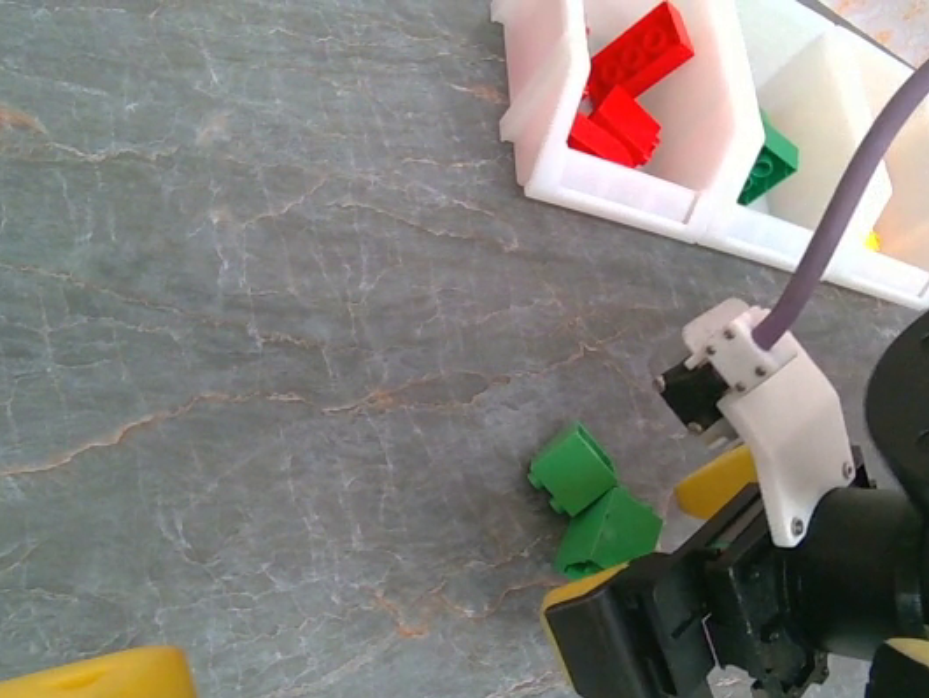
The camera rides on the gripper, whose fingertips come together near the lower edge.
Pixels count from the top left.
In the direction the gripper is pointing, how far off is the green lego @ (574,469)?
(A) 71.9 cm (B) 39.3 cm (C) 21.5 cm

C

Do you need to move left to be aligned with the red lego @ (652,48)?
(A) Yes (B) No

B

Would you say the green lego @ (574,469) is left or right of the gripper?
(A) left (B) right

B

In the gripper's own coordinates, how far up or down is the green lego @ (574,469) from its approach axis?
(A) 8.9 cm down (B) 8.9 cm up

A

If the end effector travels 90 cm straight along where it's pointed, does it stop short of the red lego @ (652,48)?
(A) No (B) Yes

A

